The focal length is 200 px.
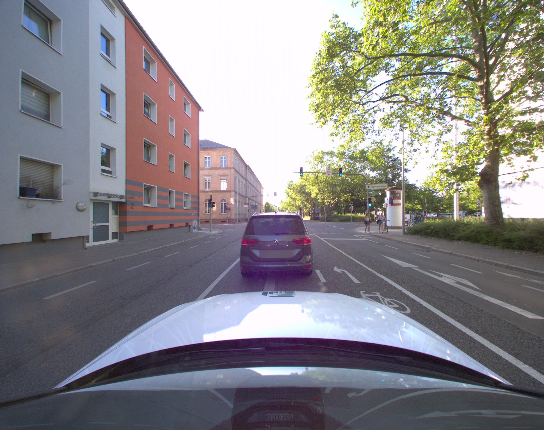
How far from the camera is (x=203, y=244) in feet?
37.0

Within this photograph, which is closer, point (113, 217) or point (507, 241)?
point (507, 241)

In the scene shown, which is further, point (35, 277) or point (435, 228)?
point (435, 228)

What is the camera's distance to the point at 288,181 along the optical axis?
210ft

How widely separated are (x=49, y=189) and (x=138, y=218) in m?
4.48

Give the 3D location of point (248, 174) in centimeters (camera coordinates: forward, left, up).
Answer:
(5082, 691, 976)

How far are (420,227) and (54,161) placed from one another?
61.7ft

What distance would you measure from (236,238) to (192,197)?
7.87 metres

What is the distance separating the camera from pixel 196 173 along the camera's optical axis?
65.4 ft

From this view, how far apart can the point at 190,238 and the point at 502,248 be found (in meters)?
16.0

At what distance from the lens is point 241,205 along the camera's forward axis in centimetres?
4437

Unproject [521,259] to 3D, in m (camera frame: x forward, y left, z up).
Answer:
(6.67, -8.05, -1.49)

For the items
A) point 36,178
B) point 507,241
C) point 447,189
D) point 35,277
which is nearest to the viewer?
point 35,277

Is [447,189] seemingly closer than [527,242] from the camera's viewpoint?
No

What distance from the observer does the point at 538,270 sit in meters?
5.59

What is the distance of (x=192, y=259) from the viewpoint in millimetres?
7393

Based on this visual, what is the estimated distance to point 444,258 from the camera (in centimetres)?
745

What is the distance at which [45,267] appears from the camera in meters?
6.02

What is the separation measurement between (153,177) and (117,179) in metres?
2.86

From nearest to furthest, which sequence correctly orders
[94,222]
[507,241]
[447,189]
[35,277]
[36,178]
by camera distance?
[35,277], [36,178], [507,241], [94,222], [447,189]

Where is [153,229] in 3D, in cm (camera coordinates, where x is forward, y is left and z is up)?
(1350, 812, -103)

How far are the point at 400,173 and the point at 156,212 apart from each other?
40.7 m

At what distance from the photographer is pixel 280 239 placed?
4.48 m
